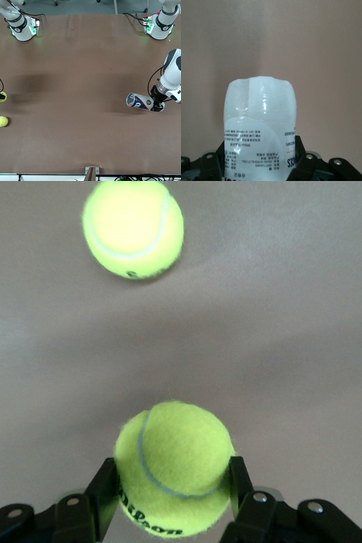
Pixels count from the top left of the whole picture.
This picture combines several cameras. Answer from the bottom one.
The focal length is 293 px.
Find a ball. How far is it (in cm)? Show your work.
Position in the image: (174, 468)
Edges: (119, 476), (228, 462)
Apparent size = √((228 - 119)² + (476 - 462)²) = 110 px
Actual size ≈ 5.3 cm
Depth = focal length × actual size / apparent size = 293 × 5.3 / 110 = 14.1 cm
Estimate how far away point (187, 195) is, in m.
0.222
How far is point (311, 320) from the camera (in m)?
0.242
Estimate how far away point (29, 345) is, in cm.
26.0
